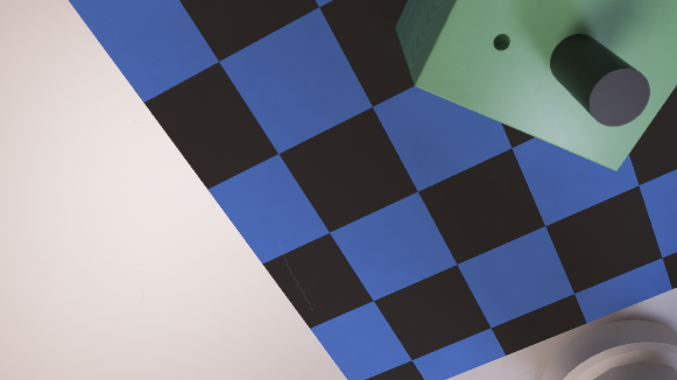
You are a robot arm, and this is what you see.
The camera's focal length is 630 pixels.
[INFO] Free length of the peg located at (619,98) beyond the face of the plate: 3.5 cm
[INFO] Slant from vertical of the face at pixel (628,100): 90°
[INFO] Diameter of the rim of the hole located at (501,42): 0.5 cm
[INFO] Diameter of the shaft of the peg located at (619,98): 1.6 cm
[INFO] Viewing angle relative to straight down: 28°
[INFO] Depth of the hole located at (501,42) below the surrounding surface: 0.6 cm
